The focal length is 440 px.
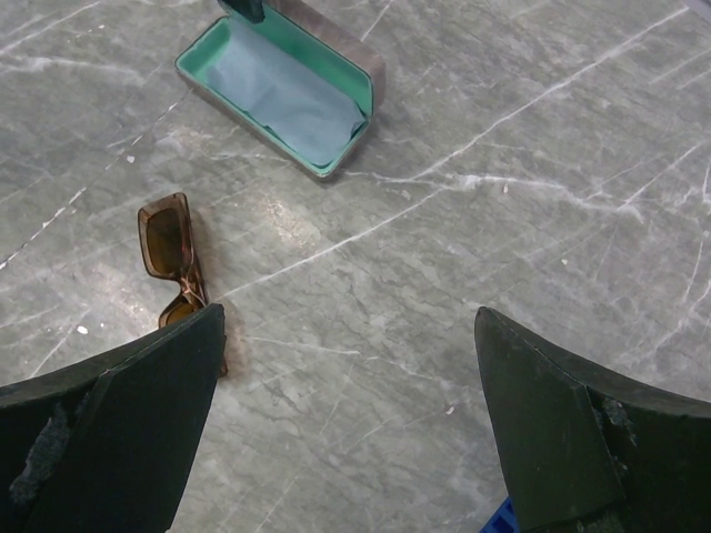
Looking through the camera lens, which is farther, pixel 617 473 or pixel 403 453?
pixel 403 453

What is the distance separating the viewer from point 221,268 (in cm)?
34.8

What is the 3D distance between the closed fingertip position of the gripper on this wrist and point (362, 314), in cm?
19.8

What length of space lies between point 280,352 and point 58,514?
0.877 ft

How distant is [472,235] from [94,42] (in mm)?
366

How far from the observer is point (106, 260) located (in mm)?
347

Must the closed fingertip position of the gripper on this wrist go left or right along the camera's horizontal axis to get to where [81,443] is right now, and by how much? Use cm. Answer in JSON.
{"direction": "left", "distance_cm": 4.4}

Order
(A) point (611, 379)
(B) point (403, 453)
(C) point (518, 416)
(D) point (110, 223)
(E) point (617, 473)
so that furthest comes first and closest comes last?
(D) point (110, 223) > (B) point (403, 453) > (C) point (518, 416) > (A) point (611, 379) > (E) point (617, 473)

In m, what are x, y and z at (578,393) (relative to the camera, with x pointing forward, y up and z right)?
(0.079, -0.023, 0.039)

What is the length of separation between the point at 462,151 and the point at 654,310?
20.5 centimetres

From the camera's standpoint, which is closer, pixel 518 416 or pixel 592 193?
pixel 518 416

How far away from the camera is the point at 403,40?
387 mm

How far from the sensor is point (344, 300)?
0.35 metres

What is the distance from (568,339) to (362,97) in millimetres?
249

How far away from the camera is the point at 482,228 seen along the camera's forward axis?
361 millimetres

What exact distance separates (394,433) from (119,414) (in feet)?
0.90

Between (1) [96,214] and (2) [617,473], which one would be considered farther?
(1) [96,214]

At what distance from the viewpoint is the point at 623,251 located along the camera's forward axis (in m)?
0.36

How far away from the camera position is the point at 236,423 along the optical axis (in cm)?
32.9

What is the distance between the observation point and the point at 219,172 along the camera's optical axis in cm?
36.2

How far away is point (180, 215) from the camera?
330 mm

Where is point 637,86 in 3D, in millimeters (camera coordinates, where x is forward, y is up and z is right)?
(388, 160, 245)

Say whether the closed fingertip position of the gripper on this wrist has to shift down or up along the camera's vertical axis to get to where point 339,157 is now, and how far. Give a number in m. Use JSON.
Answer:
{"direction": "up", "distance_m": 0.106}

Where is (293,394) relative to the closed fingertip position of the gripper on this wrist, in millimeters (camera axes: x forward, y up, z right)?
(185, -81, -48)

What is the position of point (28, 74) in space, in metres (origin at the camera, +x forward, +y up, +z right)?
(0.371, 0.162, -0.287)

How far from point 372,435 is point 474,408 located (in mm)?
81

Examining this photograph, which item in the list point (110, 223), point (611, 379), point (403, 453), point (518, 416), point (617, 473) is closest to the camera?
point (617, 473)
